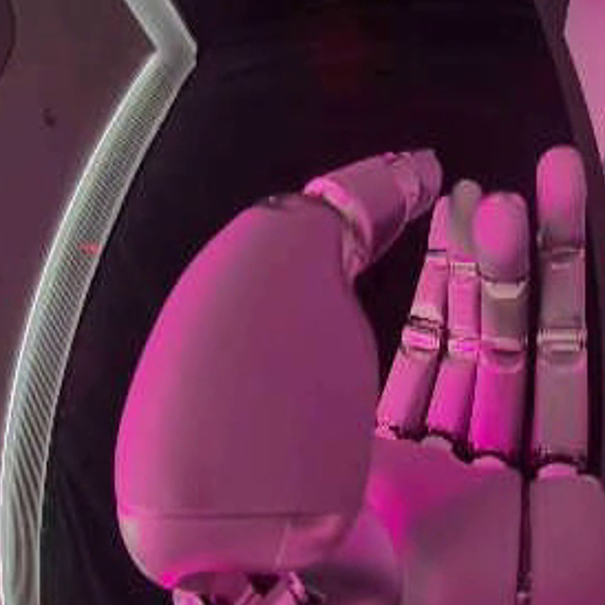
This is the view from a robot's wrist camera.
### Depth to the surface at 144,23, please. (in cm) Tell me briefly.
The depth of the surface at 144,23 is 126.0 cm.

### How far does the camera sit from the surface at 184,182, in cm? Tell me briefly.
The surface at 184,182 is at a depth of 114.4 cm.

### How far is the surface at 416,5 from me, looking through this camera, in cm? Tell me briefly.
The range from the camera to the surface at 416,5 is 82.4 cm.

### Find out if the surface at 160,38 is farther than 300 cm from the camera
No.

